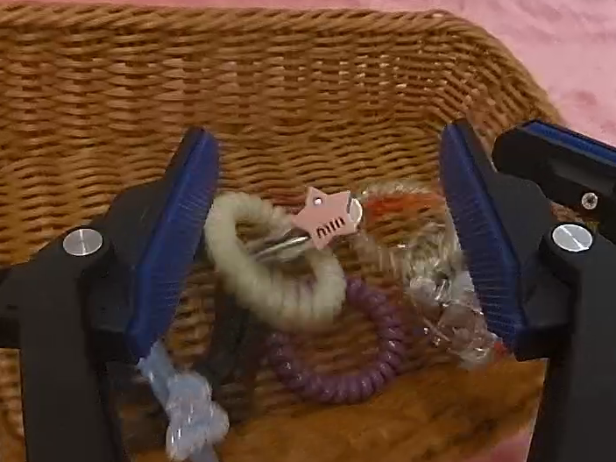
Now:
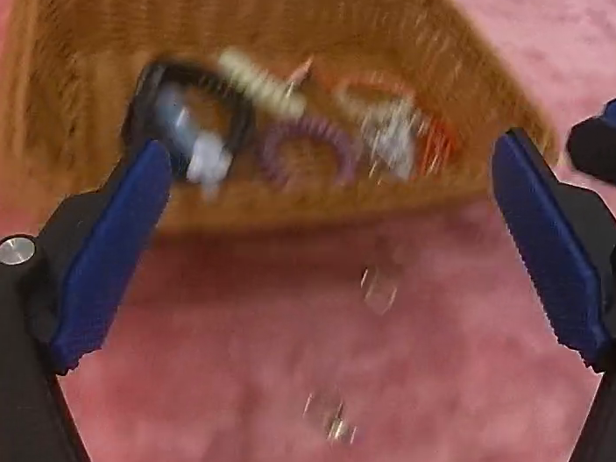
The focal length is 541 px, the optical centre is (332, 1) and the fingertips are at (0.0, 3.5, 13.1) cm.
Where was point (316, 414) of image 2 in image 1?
out of view
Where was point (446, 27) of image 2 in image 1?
[504, 88]
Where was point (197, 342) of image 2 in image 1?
out of view
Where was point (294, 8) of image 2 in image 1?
[297, 74]
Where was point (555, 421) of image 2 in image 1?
out of view
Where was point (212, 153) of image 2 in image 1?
[200, 404]
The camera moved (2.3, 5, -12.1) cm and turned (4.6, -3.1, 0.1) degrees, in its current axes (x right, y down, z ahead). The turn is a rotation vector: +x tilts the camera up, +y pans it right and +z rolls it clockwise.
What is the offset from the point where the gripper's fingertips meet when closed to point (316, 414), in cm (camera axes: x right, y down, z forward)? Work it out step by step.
Same point in image 1: out of view, so can't triangulate
Depth ≈ 17.6 cm
Right of the camera ≈ -0.7 cm
Down from the camera ≈ 17.1 cm
From the fingertips = (right, down, depth) - fingertips = (-0.7, 17.1, 17.6) - (0.0, 3.5, 13.1) = (-0.7, 13.6, 4.5) cm
If I closed now, would that point be between the fingertips? no
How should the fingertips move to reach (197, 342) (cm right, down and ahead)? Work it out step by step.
Same point in image 1: out of view, so can't triangulate
Depth ≈ 19.0 cm
Right of the camera ≈ -5.7 cm
Down from the camera ≈ 14.4 cm
From the fingertips = (right, down, depth) - fingertips = (-5.7, 14.4, 19.0) - (0.0, 3.5, 13.1) = (-5.7, 10.9, 5.9) cm
If I closed now, would that point be between the fingertips? no
